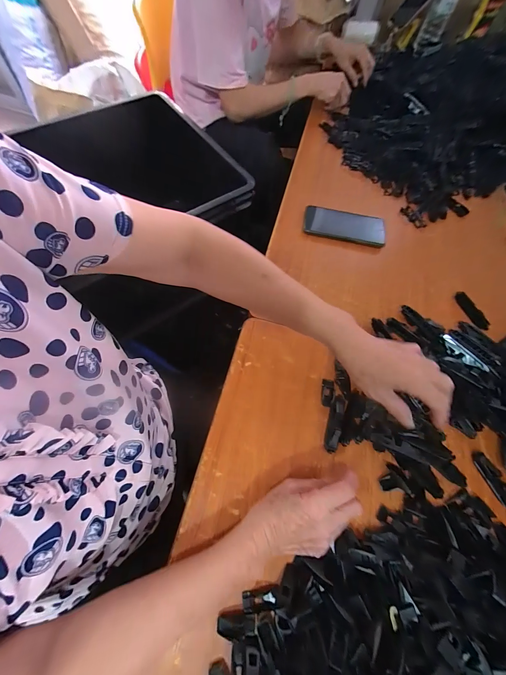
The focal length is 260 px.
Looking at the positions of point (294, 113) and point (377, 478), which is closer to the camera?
point (377, 478)

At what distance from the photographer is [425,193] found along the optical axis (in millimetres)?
608

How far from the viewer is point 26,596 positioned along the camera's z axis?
0.22 m

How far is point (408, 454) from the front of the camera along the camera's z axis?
34.6cm

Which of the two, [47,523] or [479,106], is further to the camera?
[479,106]

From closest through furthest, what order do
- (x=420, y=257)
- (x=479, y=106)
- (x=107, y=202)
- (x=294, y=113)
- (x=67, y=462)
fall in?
(x=107, y=202), (x=67, y=462), (x=420, y=257), (x=479, y=106), (x=294, y=113)

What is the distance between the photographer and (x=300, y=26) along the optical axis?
77.5 centimetres

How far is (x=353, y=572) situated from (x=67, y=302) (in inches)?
16.15

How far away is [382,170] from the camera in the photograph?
2.088 feet

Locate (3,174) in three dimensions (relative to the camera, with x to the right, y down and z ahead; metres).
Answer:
(-0.152, -0.099, 0.158)

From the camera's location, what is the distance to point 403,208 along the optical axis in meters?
0.59

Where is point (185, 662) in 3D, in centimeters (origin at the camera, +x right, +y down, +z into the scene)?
(-7.2, 34.4, 27.6)

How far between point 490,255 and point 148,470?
81.1 cm

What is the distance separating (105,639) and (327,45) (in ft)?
4.24

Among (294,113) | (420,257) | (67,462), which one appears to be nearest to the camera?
(67,462)

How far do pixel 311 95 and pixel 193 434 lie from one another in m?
1.09

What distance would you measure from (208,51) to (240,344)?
0.72m

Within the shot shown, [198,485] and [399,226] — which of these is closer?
[198,485]

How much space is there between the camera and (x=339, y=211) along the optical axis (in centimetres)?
57.3

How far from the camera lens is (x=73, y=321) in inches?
8.94

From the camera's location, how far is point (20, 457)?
0.605ft

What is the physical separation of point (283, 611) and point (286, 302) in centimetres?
33.4

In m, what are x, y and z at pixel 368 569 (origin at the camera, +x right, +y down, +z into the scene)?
(0.133, 0.266, 0.298)
